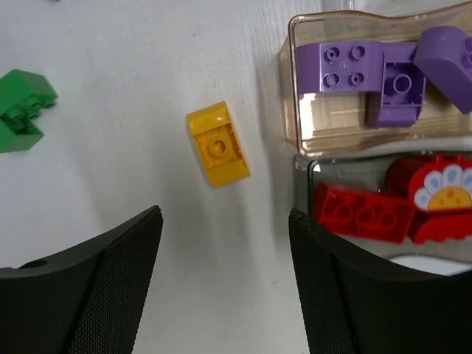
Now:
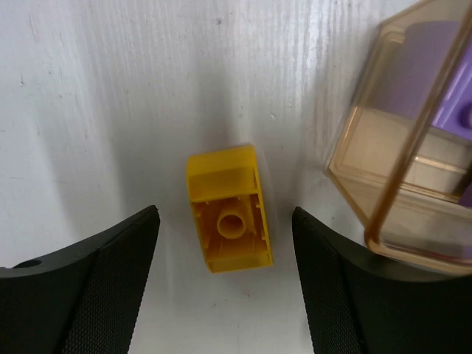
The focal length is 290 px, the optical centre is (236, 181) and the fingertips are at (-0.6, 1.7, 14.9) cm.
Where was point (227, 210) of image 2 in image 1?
[214, 136]
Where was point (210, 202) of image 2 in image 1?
[204, 133]
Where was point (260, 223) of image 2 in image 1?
[235, 142]
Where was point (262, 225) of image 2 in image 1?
[236, 142]
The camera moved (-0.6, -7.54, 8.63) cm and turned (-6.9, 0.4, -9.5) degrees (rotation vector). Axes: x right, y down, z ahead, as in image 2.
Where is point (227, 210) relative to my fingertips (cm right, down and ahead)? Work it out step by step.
In image 1: (214, 136)
Lens distortion: small
Without the rotation = (214, 136) rotated by (6.9, -0.4, 9.5) degrees = (222, 96)
Parallax in y = 96 - 210 = -114 px
Pixels from centre = 96 - 181 = -85 px
Depth = (focal length * move down - pixels from centre * move ahead) / parallax = (290 * (-7.54) - (-85) * 8.63) / (-114) = (-2186.6 - (-733.55)) / (-114) = -1453.05 / (-114) = 12.7 cm
Right of the camera = (x - centre x) * depth / focal length = (227 - 236) * 12.7 / 290 = -0.4 cm
Down from the camera = (y - centre y) * depth / focal length = (210 - 181) * 12.7 / 290 = 1.3 cm
From the fingertips = (right, down, depth) - fingertips = (-0.4, 1.3, 12.7) - (-0.6, 1.7, 14.9) = (0.2, -0.4, -2.2) cm
Would closing now pinch that exact spot? no
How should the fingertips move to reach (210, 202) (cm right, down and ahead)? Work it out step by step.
In image 1: (204, 133)
Lens distortion: small
Without the rotation = (204, 133) rotated by (6.9, -0.4, 9.5) degrees = (213, 91)
Parallax in y = 91 - 202 = -111 px
Pixels from centre = 91 - 181 = -90 px
Depth = (focal length * move down - pixels from centre * move ahead) / parallax = (290 * (-7.54) - (-90) * 8.63) / (-111) = (-2186.6 - (-776.7)) / (-111) = -1409.9 / (-111) = 12.7 cm
Right of the camera = (x - centre x) * depth / focal length = (210 - 236) * 12.7 / 290 = -1.1 cm
Down from the camera = (y - centre y) * depth / focal length = (202 - 181) * 12.7 / 290 = 0.9 cm
From the fingertips = (right, down, depth) - fingertips = (-1.1, 0.9, 12.7) - (-0.6, 1.7, 14.9) = (-0.5, -0.8, -2.2) cm
Would closing now pinch that exact spot? no
